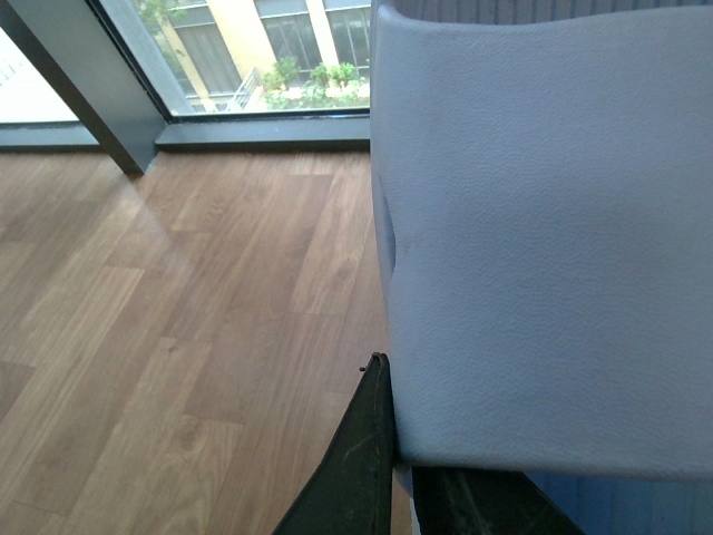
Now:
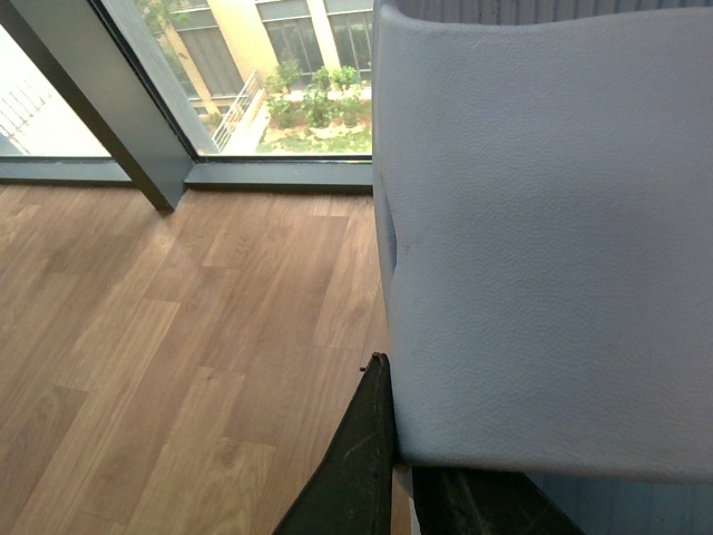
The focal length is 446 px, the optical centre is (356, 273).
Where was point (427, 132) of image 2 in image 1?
moved
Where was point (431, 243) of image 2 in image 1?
moved
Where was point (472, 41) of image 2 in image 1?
moved
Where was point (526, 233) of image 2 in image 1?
moved
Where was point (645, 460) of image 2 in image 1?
on the gripper
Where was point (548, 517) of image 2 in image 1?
on the gripper
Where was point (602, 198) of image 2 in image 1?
moved
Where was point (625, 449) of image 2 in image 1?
on the gripper
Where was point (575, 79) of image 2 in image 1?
moved
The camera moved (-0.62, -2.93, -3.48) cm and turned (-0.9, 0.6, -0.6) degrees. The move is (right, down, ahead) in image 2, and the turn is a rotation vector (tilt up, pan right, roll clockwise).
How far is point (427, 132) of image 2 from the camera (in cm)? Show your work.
In image 1: it moved, so can't triangulate
Depth by eye ~ 7.3 cm
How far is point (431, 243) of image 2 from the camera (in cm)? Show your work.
In image 1: it moved, so can't triangulate
Depth by eye ~ 7.2 cm
